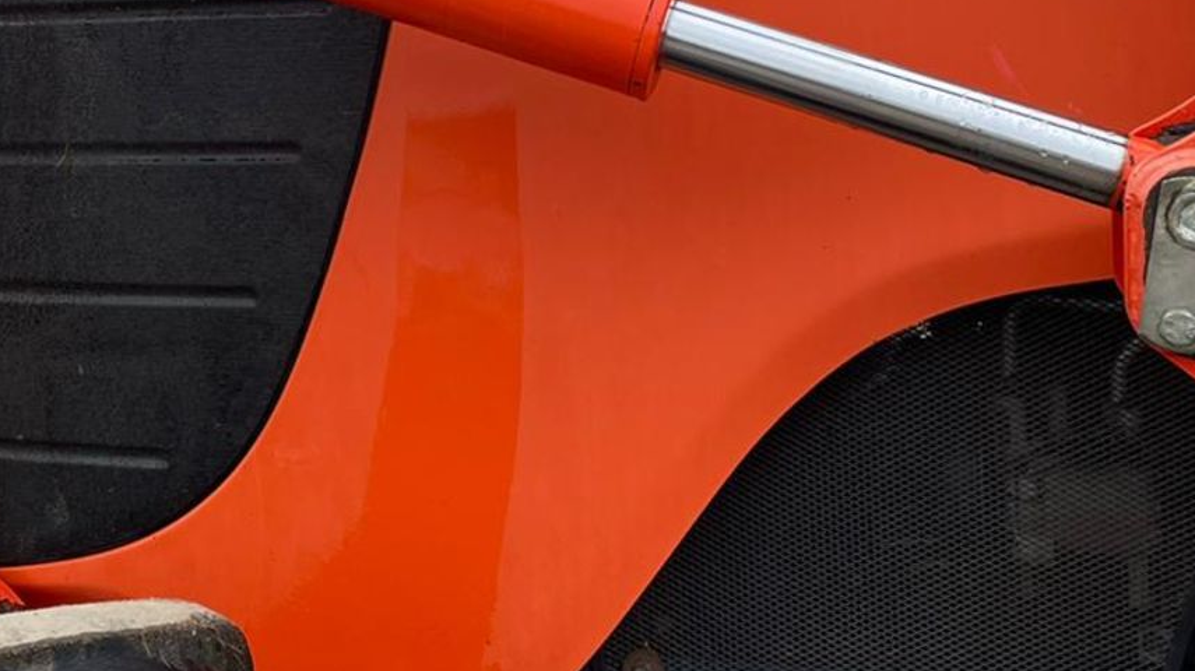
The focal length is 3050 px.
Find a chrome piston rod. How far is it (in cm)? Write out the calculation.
Position in the image: (895, 102)
Opposite edges: (664, 27), (1121, 172)
Span in the image = sqrt((1121 - 664)^2 + (172 - 27)^2) = 479 px
True span: about 28.9 cm
Depth = focal length * true span / span in the image = 3050 * 28.9 / 479 = 184.0 cm
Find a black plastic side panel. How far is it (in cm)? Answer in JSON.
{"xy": [69, 213], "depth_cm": 223.3}
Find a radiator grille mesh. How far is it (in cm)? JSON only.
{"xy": [958, 534], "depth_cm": 207.9}
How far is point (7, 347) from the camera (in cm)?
225.9
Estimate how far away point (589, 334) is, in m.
2.06
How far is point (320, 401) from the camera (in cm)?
213.2
